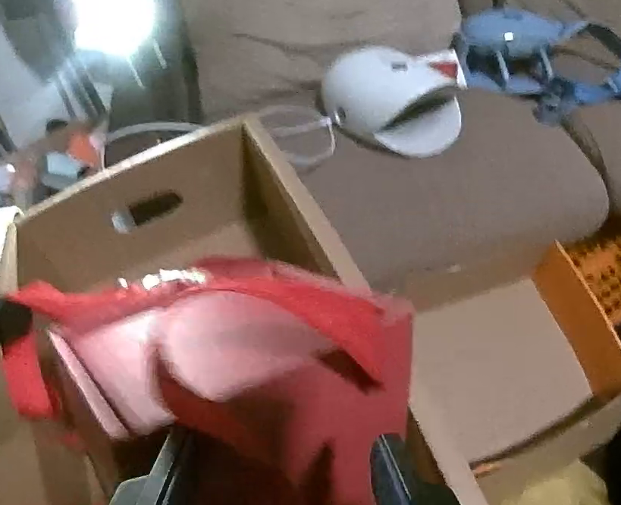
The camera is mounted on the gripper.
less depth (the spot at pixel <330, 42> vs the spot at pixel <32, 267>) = The spot at pixel <32, 267>
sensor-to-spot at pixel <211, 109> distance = 805 mm
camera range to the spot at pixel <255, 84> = 781 mm
